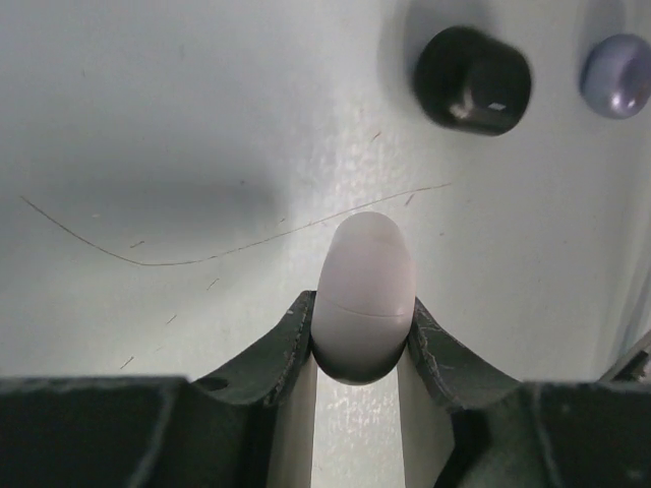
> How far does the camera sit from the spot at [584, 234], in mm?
Around 342 mm.
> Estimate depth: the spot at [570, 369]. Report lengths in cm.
Around 44.6 cm.
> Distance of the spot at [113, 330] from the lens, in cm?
Around 13.5 cm.
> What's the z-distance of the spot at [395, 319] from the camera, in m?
Around 0.101 m.
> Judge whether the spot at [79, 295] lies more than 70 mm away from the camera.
Yes.
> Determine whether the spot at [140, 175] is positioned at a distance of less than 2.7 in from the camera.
No.
